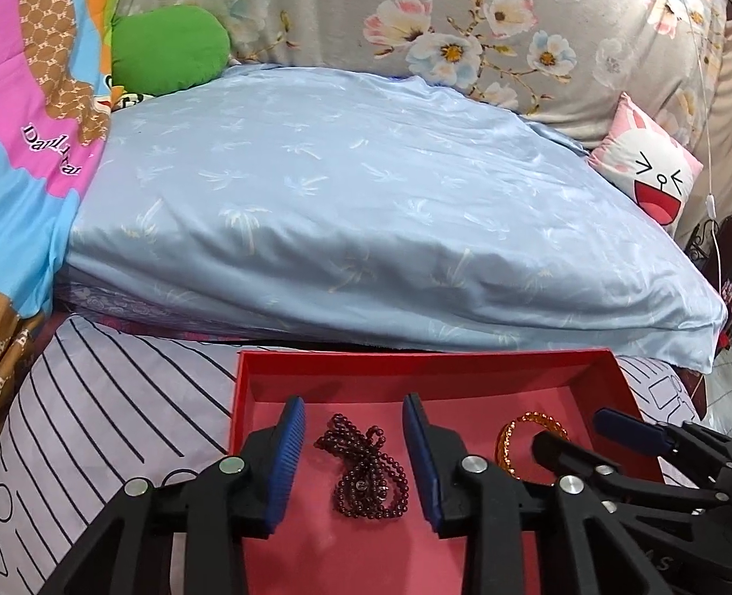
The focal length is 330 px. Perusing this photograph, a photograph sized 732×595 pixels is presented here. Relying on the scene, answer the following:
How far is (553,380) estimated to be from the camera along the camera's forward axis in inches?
8.05

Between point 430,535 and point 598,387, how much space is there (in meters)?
0.157

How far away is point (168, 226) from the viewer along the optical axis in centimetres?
22.1

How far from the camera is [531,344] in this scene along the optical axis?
0.338 metres

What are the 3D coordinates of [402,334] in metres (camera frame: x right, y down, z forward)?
(0.033, 0.034, 0.299)

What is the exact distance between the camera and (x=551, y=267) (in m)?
0.289

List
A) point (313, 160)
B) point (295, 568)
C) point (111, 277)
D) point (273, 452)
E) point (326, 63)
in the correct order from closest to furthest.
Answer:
1. point (273, 452)
2. point (295, 568)
3. point (111, 277)
4. point (313, 160)
5. point (326, 63)

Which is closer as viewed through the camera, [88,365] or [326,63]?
[88,365]

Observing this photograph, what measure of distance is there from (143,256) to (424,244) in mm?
229

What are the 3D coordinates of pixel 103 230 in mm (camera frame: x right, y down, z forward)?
(-217, -59, 208)

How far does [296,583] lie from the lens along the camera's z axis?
0.108m

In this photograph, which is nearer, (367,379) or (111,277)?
(367,379)

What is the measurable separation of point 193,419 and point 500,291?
0.877ft

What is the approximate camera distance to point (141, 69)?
470mm

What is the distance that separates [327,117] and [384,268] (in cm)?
33.4

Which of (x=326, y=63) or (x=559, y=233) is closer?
(x=559, y=233)

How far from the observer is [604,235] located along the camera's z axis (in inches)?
15.73

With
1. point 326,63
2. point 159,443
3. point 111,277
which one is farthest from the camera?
point 326,63

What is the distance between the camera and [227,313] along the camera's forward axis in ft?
0.894

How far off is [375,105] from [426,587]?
0.713 metres

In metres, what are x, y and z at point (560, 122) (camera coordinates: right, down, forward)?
(0.653, -0.591, 0.857)

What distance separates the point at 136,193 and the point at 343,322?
228 millimetres

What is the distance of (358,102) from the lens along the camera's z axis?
0.582 metres
